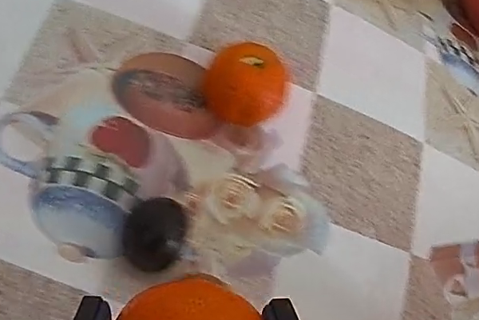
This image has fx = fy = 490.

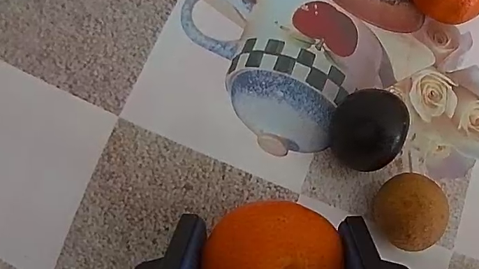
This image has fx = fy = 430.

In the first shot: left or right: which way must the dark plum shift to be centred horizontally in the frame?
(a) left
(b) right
b
